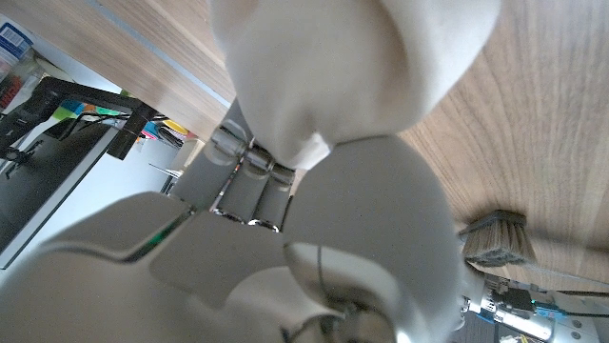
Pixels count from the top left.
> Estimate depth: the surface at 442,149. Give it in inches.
9.3
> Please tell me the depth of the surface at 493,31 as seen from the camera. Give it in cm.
12.7
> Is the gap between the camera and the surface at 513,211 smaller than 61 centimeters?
yes
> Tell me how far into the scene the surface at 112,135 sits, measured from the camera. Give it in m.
0.585
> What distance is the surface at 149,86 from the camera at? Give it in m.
0.380
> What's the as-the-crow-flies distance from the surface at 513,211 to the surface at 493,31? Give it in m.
0.281
